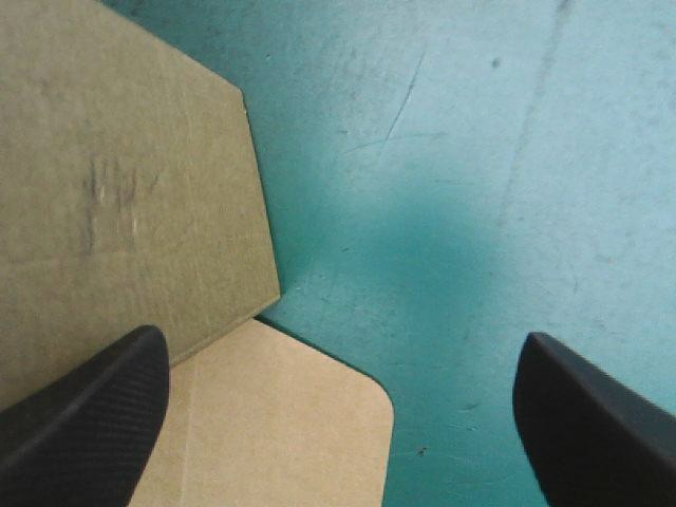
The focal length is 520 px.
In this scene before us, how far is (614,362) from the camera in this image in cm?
22.8

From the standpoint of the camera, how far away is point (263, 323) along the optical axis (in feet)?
0.831

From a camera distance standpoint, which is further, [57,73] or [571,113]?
[571,113]

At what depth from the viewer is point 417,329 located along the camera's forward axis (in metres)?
0.241

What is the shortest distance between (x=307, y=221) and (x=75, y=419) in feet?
0.556

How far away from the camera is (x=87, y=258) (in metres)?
0.120

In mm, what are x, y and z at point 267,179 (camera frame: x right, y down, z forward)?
(-33, -24, 249)

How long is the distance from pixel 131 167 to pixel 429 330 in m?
0.153

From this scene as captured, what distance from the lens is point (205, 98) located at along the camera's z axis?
0.653 ft

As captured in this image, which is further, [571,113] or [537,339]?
[571,113]

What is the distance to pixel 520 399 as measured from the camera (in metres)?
0.119

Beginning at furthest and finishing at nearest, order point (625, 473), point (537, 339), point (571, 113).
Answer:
point (571, 113), point (537, 339), point (625, 473)

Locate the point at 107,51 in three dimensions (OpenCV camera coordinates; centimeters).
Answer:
(-6.1, -4.7, 14.0)

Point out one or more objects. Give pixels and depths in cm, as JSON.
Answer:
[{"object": "wall", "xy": [117, 180], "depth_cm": 13.6}]

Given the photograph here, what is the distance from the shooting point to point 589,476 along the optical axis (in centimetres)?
9.1

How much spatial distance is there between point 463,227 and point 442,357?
0.061m

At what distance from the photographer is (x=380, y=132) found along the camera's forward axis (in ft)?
0.782

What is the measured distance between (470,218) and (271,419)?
0.136 metres
